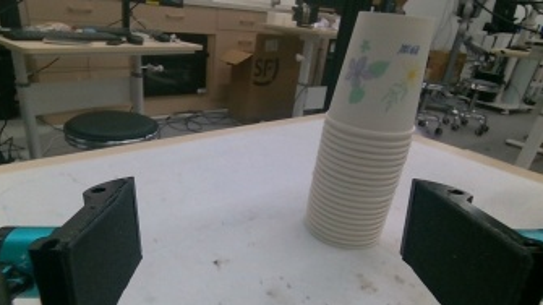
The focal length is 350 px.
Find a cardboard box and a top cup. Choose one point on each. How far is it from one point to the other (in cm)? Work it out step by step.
Cardboard box: pixel (265, 73), depth ≈ 262.7 cm
Top cup: pixel (375, 101), depth ≈ 25.3 cm
Gap in the image plane ≈ 83.8 cm
Depth gap = 262.7 − 25.3 = 237.4 cm
Straight-line distance = √(gap in the image plane² + depth gap²) = √(83.8² + 237.4²) = 251.8 cm
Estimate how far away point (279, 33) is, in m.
2.524
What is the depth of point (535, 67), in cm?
381.8
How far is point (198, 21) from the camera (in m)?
2.658
